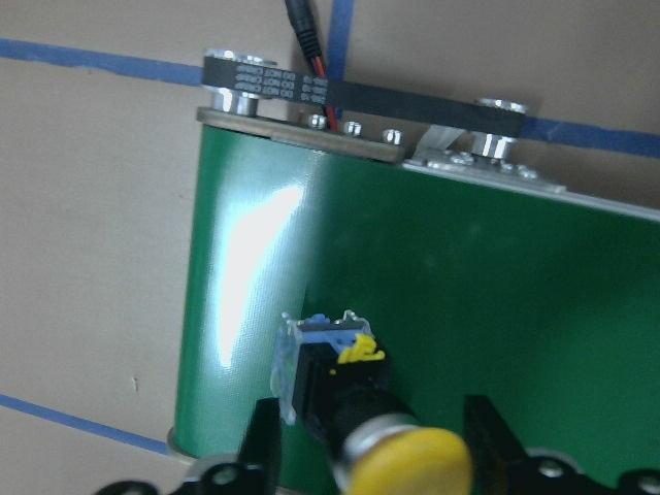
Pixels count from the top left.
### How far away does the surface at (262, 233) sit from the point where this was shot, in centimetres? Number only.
18.7

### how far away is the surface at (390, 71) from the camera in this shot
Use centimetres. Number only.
22.8

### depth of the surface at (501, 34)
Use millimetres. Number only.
214

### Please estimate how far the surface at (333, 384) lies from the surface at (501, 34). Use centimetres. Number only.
16.9

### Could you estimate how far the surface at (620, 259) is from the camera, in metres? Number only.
0.163

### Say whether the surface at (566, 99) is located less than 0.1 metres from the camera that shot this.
No

